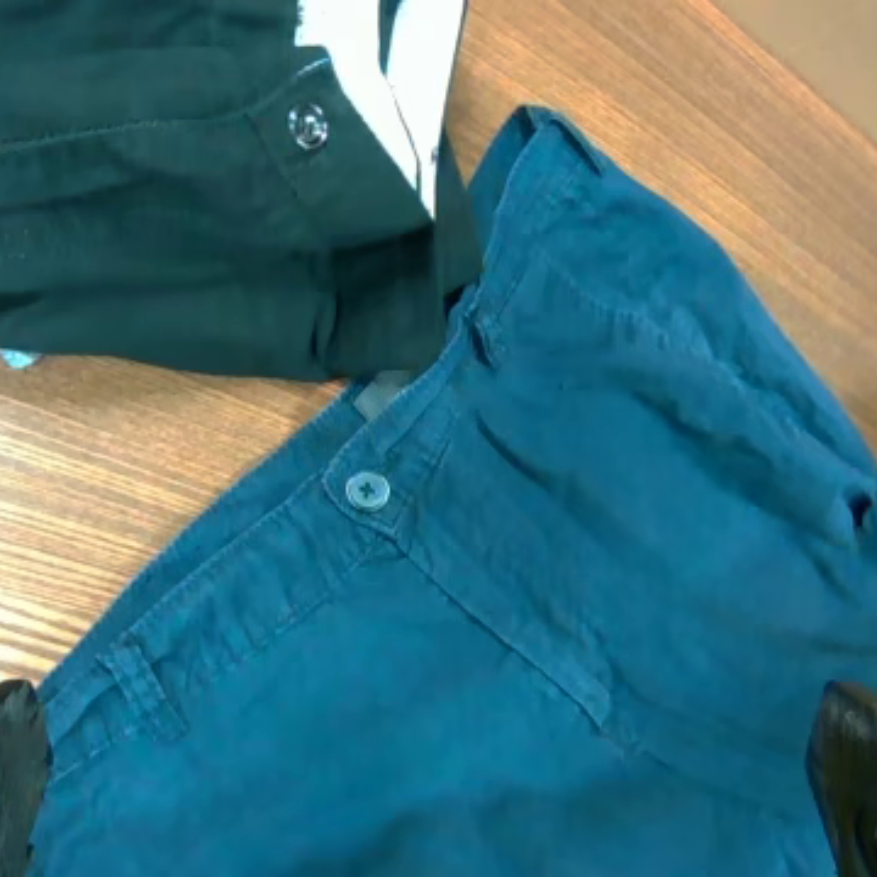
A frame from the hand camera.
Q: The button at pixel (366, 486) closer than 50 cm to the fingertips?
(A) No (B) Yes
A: B
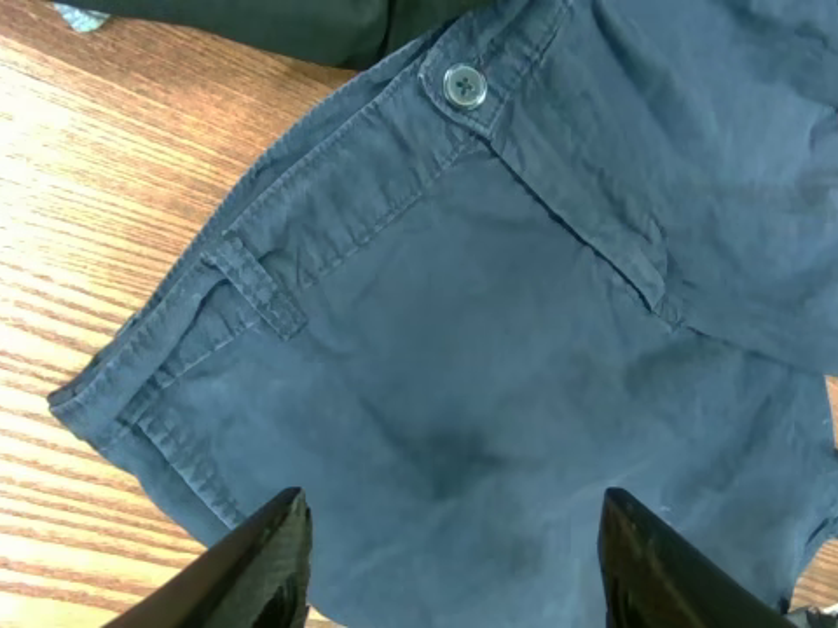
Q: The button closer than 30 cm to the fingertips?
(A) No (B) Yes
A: B
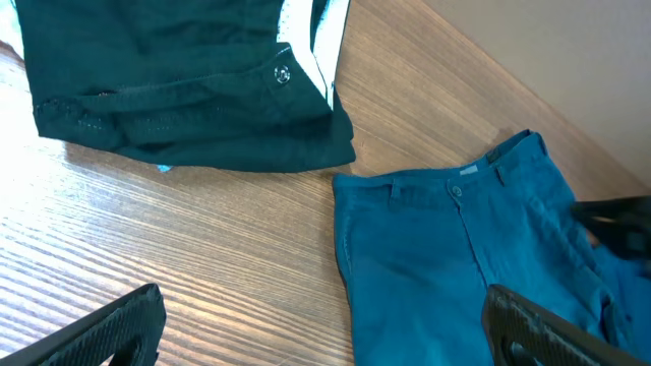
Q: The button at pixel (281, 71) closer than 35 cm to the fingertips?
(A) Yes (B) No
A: A
